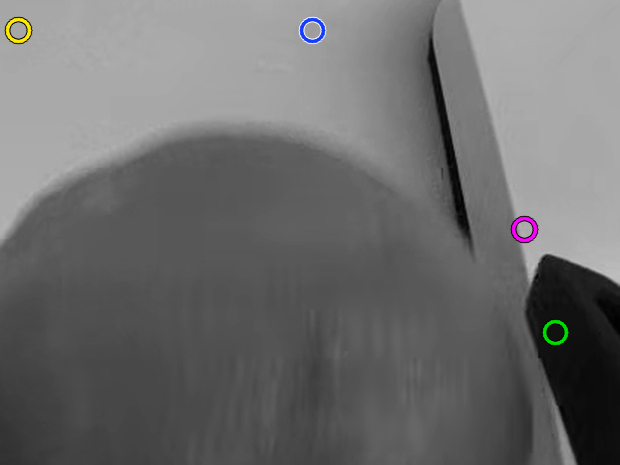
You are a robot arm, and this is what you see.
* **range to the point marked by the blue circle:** 184 millimeters
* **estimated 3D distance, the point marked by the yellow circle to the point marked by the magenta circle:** 94 millimeters
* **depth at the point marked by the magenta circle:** 154 millimeters
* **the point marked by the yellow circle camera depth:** 171 millimeters
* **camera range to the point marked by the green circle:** 117 millimeters
